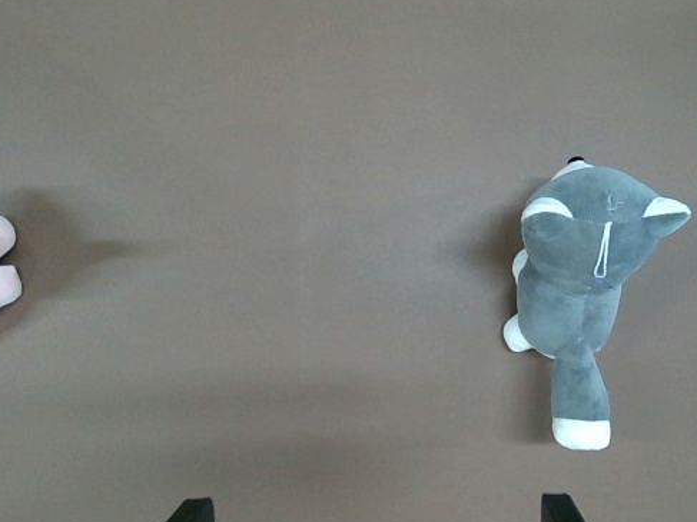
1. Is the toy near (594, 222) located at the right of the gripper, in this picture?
yes
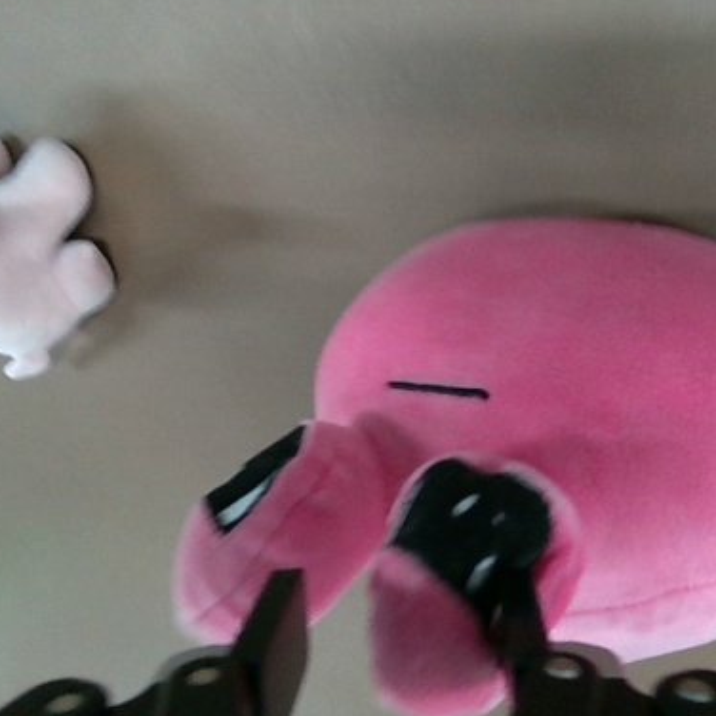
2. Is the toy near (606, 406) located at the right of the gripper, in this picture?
yes
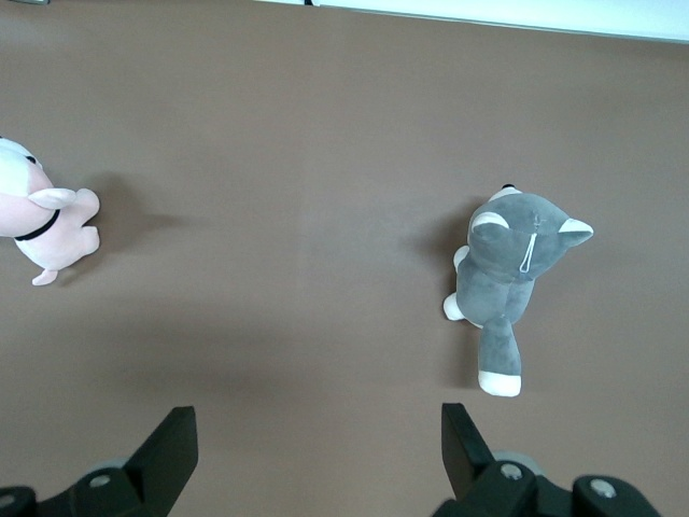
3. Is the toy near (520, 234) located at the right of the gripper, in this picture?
yes
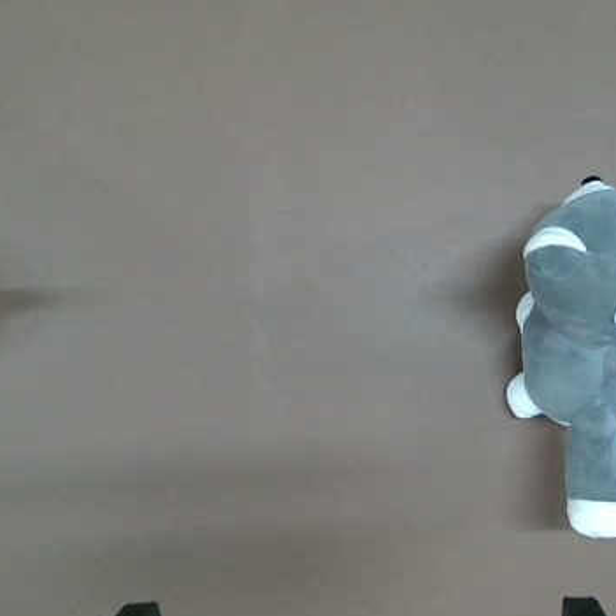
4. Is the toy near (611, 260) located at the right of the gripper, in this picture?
yes
